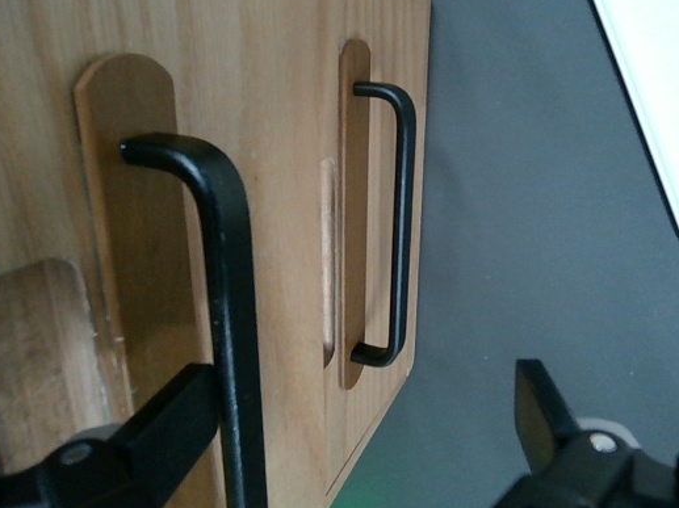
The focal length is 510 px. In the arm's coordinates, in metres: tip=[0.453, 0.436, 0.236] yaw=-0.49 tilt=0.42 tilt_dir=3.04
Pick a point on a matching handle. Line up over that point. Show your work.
Matching handle: pixel (397, 210)
Where the gripper would land: (510, 175)
Offset right in the image ≈ -0.039 m
Offset up in the image ≈ 0.009 m (measured in the arm's xy plane; from this camera angle, the point appears below the landing spot)
Image right, in the arm's axes = (cos(yaw), sin(yaw)) = (cos(-0.49), sin(-0.49)) = (0.882, -0.471)
Image up, in the arm's axes = (-sin(yaw), cos(yaw)) = (0.471, 0.882)
Move = offset right × image right + offset up × image up = -0.039 × (0.882, -0.471) + 0.009 × (0.471, 0.882) = (-0.030, 0.026) m
New position = tip + move = (0.453, 0.436) + (-0.030, 0.026) = (0.423, 0.462) m
Distance to move = √((-0.030)² + 0.026²) = 0.040 m
Already lined up (within 0.02 m)? 0.040 ≥ 0.02, so no
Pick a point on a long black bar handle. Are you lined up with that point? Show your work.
Long black bar handle: pixel (230, 275)
Where the gripper would land: (510, 175)
Offset right in the image ≈ -0.027 m
Offset up in the image ≈ 0.036 m (measured in the arm's xy plane; from this camera angle, the point appears below the landing spot)
Image right, in the arm's axes = (cos(yaw), sin(yaw)) = (cos(-0.49), sin(-0.49)) = (0.882, -0.471)
Image up, in the arm's axes = (-sin(yaw), cos(yaw)) = (0.471, 0.882)
Move = offset right × image right + offset up × image up = -0.027 × (0.882, -0.471) + 0.036 × (0.471, 0.882) = (-0.007, 0.044) m
New position = tip + move = (0.453, 0.436) + (-0.007, 0.044) = (0.446, 0.480) m
Distance to move = √((-0.007)² + 0.044²) = 0.045 m
Lined up (within 0.02 m)? 0.045 ≥ 0.02, so no
